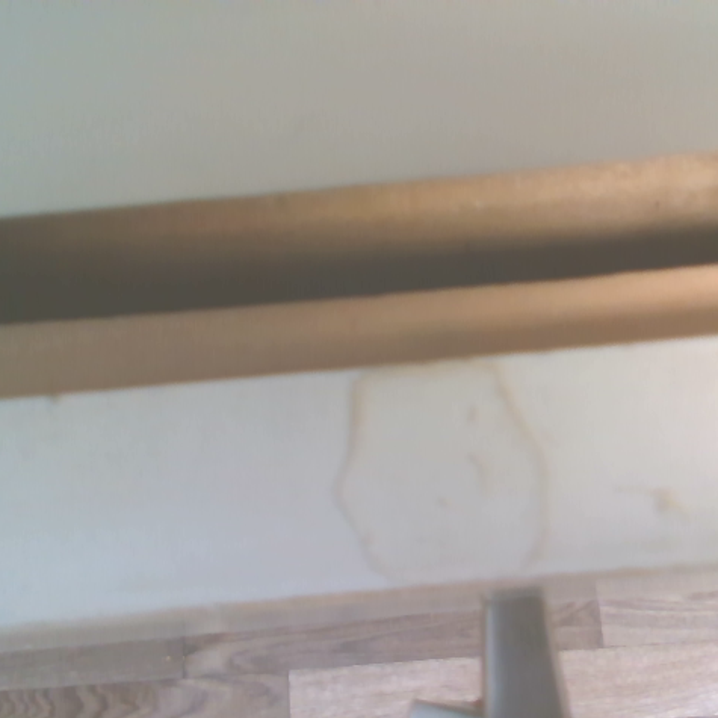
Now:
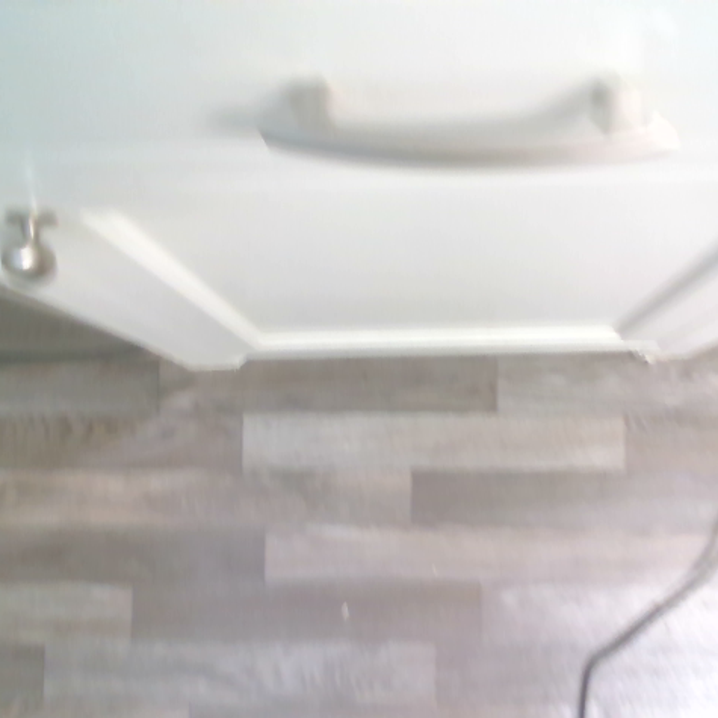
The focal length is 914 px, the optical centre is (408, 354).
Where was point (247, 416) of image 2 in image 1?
[294, 674]
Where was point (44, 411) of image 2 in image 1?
[47, 685]
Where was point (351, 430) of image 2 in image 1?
[423, 681]
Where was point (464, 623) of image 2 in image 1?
out of view
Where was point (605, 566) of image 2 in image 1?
out of view
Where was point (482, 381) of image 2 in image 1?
[580, 606]
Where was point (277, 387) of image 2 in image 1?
[328, 632]
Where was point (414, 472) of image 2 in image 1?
out of view
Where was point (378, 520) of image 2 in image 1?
out of view
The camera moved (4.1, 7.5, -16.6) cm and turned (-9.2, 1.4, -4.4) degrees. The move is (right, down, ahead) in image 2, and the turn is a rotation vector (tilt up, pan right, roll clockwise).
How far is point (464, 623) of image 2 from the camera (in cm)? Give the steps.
Same point in image 1: out of view, so can't triangulate
Estimated depth ≈ 104.3 cm
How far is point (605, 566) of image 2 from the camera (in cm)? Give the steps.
Same point in image 1: out of view, so can't triangulate
Estimated depth ≈ 104.7 cm
